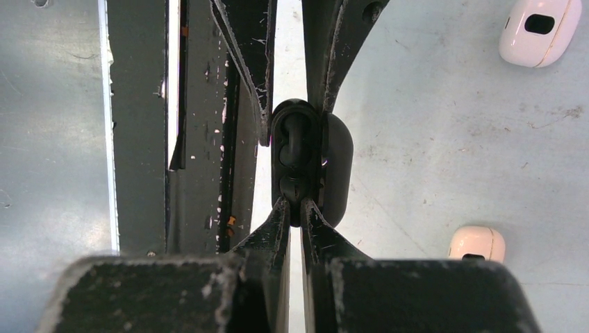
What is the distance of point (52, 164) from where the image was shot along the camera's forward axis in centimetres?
32.7

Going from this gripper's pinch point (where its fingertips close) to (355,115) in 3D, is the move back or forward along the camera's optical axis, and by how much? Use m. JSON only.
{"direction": "forward", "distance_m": 0.123}

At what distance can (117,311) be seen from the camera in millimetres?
31

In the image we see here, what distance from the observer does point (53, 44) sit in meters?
0.290

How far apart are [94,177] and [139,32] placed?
162 millimetres

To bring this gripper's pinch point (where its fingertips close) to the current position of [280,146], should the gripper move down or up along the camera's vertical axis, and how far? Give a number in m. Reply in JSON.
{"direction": "up", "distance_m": 0.028}

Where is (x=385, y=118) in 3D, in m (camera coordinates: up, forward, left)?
(0.043, 0.270, -0.079)

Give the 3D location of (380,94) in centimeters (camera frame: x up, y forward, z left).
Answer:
(6.5, 26.4, -7.4)

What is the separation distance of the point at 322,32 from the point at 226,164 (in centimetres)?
20.2

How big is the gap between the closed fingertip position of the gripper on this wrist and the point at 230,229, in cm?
19.9

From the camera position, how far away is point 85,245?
0.350m

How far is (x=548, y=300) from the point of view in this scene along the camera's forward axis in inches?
11.53

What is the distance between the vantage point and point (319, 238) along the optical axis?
0.300 feet

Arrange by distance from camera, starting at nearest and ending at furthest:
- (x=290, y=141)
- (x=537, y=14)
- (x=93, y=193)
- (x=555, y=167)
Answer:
1. (x=290, y=141)
2. (x=537, y=14)
3. (x=555, y=167)
4. (x=93, y=193)

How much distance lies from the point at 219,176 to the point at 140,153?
0.280ft

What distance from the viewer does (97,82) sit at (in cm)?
29.4

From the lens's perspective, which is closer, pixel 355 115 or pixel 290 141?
pixel 290 141

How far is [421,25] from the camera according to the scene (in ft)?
0.806

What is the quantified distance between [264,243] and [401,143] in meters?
0.217

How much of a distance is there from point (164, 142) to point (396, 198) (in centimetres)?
23.5

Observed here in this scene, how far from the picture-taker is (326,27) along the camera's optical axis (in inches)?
4.71

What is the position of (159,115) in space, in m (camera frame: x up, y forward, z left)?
(0.051, 0.292, 0.135)

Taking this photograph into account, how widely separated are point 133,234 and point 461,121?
14.04 inches

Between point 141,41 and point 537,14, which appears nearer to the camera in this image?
point 537,14

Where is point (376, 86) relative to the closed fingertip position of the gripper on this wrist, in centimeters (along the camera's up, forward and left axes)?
(8.9, 11.4, -7.0)

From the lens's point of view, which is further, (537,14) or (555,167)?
(555,167)

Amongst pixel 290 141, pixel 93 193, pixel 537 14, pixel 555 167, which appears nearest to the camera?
pixel 290 141
